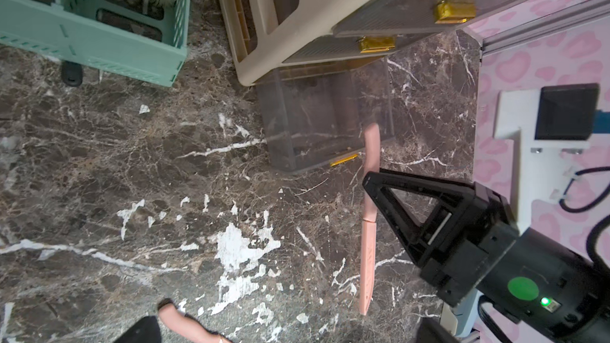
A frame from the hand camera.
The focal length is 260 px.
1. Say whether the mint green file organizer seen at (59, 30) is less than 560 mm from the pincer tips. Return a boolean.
True
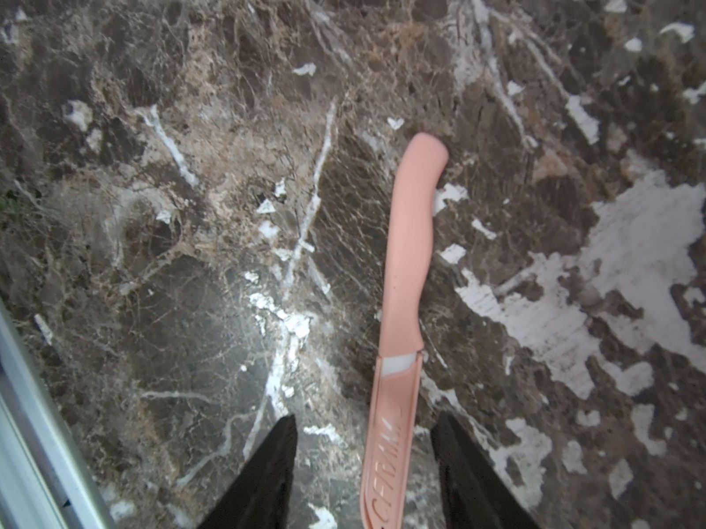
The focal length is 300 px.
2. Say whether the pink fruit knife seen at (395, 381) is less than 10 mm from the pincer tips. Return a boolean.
False
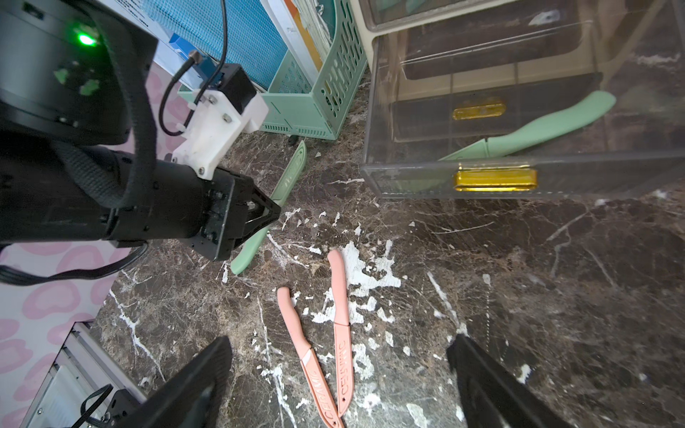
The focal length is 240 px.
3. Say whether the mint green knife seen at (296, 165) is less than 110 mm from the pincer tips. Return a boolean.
False
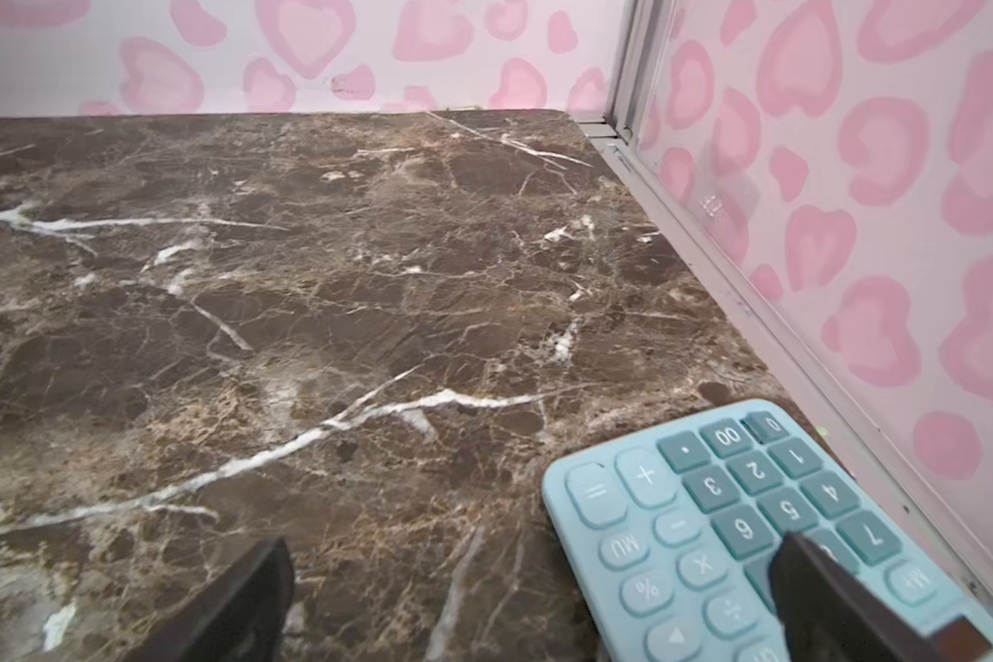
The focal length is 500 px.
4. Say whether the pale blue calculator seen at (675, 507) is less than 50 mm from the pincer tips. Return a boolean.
False
